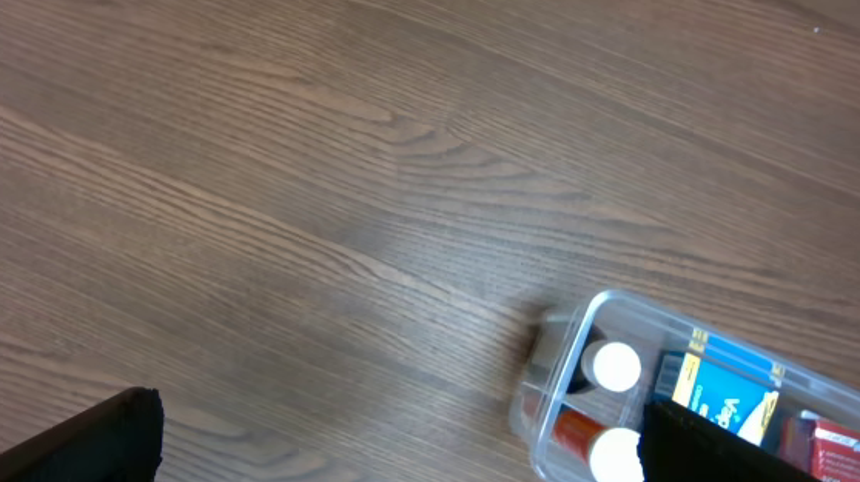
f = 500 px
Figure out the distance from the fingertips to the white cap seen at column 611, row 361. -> 24.7cm
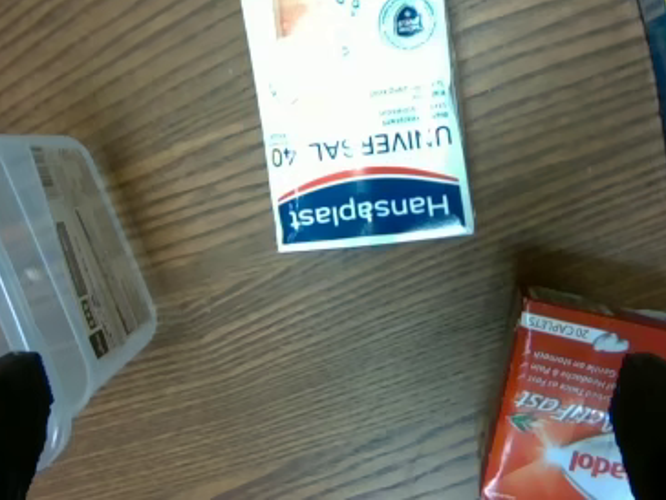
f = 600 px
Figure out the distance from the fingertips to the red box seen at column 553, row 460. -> 18.7cm
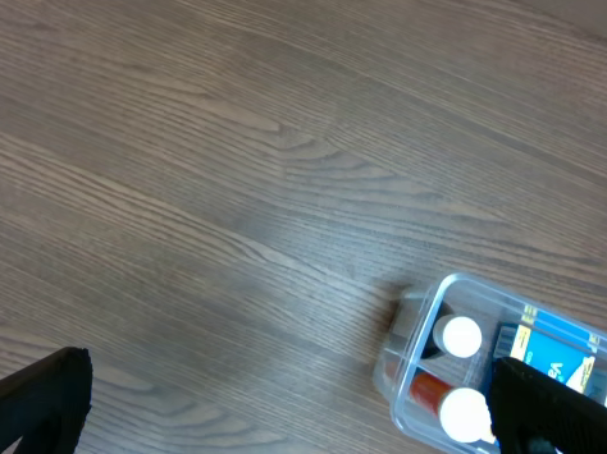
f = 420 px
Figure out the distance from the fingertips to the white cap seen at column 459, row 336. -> 24.9cm
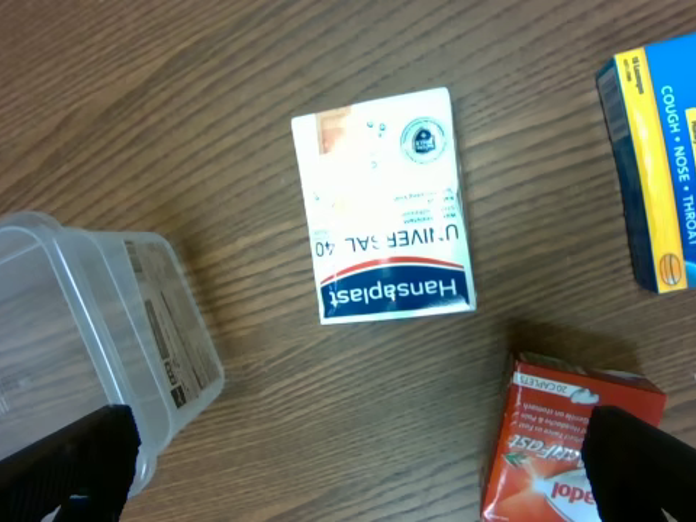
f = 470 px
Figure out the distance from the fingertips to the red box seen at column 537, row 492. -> 18.7cm
